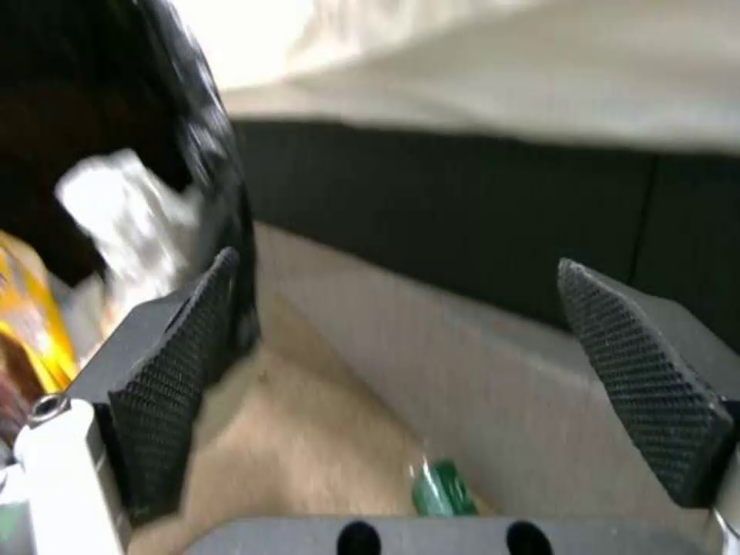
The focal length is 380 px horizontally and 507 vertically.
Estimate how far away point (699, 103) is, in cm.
20.2
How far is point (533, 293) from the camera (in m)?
0.311
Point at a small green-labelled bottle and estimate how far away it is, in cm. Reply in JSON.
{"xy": [441, 488], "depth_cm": 37.2}
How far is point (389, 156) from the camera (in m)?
0.355
